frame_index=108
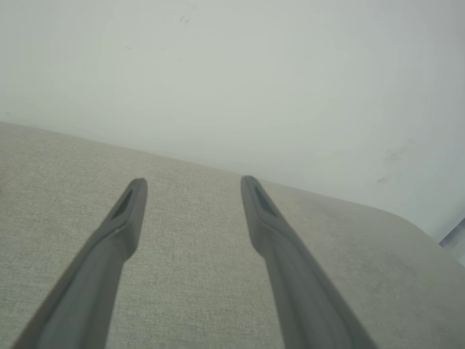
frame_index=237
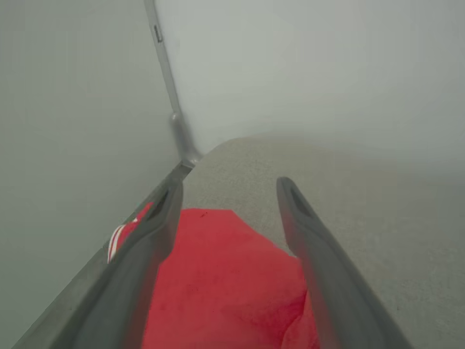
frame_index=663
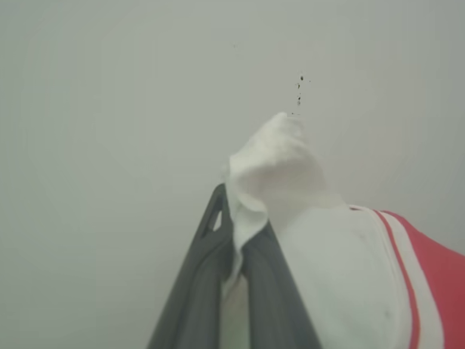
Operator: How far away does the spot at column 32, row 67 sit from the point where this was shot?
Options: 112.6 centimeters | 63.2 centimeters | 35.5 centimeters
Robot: 35.5 centimeters
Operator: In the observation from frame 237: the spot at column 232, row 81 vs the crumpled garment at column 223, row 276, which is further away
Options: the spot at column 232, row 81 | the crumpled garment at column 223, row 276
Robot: the spot at column 232, row 81
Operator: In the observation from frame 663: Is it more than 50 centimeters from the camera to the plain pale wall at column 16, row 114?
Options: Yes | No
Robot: No
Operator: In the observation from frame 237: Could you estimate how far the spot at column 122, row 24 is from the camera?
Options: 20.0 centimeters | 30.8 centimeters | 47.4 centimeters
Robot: 47.4 centimeters
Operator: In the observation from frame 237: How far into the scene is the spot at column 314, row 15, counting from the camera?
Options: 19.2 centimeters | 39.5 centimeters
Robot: 39.5 centimeters
